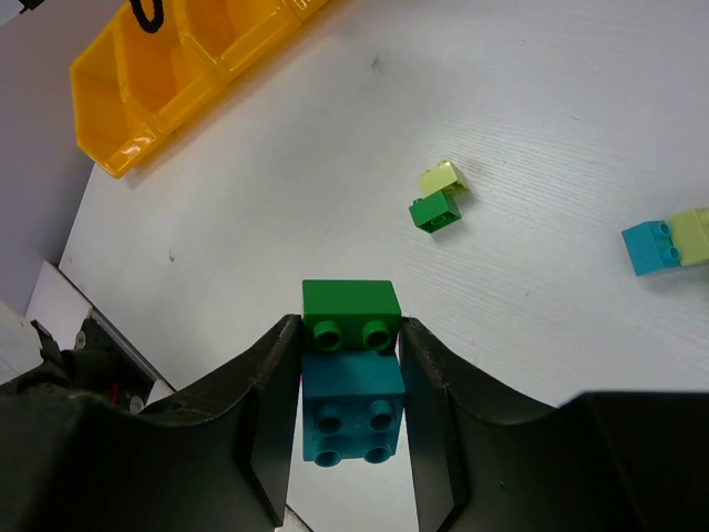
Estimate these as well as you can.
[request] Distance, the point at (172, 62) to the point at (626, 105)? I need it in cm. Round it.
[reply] 58
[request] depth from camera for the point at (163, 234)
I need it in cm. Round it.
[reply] 60
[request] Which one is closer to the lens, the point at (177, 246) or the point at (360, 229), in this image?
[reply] point at (360, 229)
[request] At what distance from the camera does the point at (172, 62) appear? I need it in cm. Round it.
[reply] 63
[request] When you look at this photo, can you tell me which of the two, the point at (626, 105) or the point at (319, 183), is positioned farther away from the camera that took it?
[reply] point at (319, 183)
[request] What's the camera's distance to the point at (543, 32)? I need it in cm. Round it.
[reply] 36
